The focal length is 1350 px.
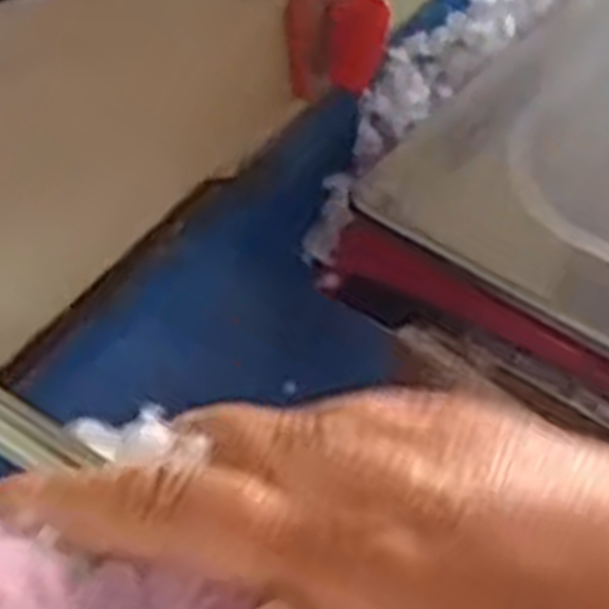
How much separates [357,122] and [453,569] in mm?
424

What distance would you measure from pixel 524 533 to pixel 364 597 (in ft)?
0.108

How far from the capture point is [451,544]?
0.254m

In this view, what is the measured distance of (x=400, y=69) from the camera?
0.664 m

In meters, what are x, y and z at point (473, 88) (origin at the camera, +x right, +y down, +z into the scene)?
(0.086, -0.111, 0.681)

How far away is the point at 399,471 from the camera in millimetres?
266

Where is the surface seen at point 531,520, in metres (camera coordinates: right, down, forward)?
(0.044, 0.042, 0.260)

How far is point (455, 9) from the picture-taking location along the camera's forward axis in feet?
2.290

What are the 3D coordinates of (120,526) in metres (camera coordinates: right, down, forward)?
(-0.034, 0.042, 0.261)

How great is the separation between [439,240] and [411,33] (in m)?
0.123

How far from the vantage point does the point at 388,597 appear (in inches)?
10.04

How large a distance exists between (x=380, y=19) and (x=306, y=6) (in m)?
0.040

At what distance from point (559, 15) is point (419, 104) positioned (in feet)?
0.356

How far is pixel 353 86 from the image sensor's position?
648 millimetres

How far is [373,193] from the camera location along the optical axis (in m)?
0.628

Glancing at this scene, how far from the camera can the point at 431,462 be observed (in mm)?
270

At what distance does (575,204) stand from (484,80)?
0.322 feet

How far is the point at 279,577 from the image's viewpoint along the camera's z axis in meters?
0.255
